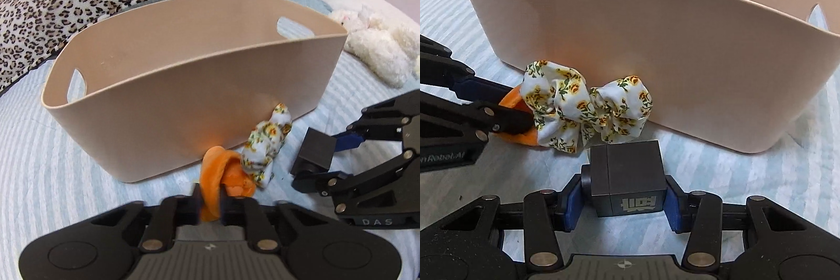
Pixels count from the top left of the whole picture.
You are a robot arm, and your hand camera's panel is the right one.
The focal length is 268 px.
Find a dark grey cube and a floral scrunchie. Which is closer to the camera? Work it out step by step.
Dark grey cube: at (626, 177), depth ≈ 12.1 cm
Floral scrunchie: at (587, 109), depth ≈ 14.4 cm
Depths: 12.1 < 14.4
Closer: dark grey cube
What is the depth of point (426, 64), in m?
0.131
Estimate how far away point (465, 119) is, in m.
0.120
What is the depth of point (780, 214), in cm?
7.7
